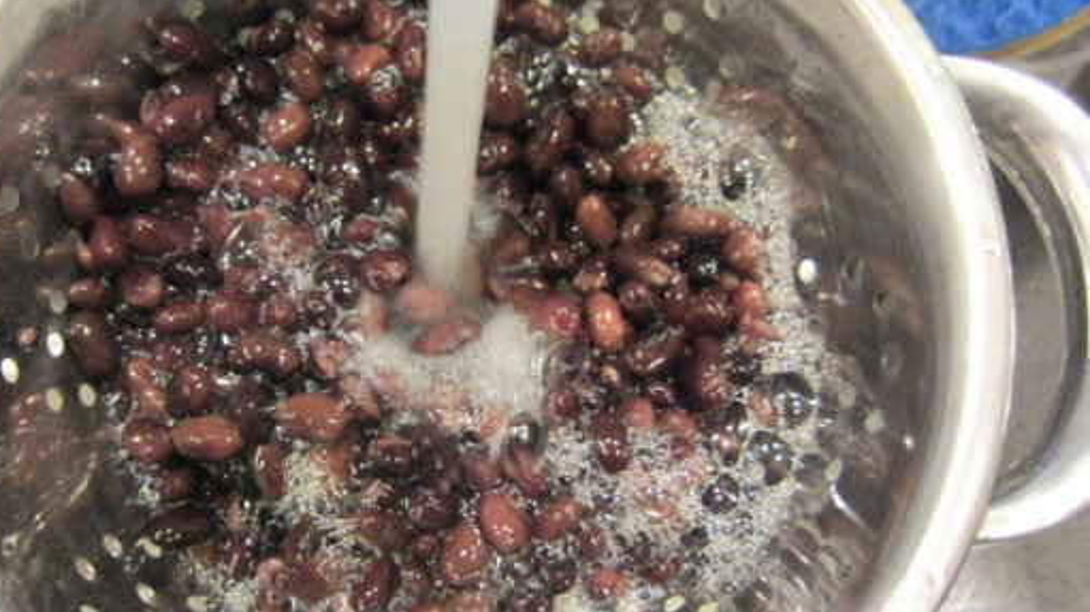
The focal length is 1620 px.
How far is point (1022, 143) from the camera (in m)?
0.23
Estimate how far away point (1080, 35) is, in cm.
31.4
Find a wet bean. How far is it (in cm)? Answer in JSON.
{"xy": [696, 222], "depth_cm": 27.5}
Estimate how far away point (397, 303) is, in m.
0.27
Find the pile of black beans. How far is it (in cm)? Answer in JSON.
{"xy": [327, 271], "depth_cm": 27.3}
